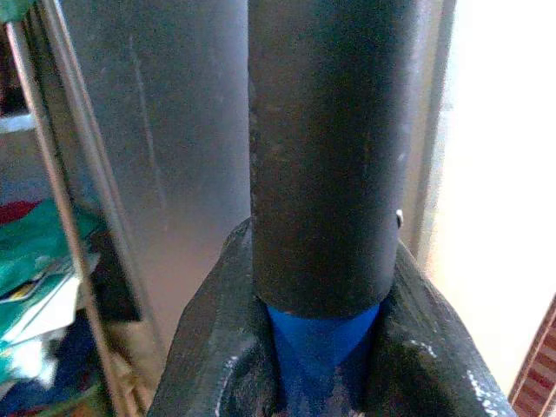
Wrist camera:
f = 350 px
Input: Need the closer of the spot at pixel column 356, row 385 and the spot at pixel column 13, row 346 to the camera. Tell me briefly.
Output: The spot at pixel column 356, row 385 is closest.
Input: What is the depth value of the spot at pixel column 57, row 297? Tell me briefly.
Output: That's 64.4 cm.
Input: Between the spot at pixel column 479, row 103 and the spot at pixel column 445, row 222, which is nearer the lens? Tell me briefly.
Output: The spot at pixel column 479, row 103 is closer to the camera.
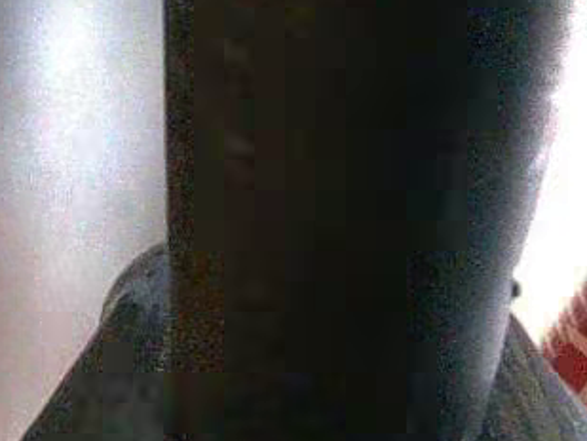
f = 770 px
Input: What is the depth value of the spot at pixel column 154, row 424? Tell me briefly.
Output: That's 6.3 cm.
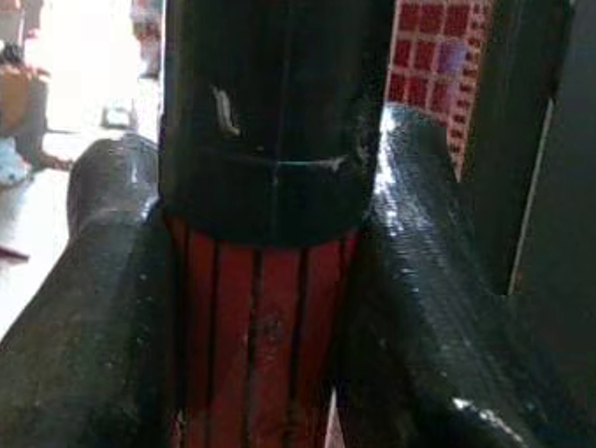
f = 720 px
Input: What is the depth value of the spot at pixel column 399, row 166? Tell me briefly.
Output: That's 8.5 cm.
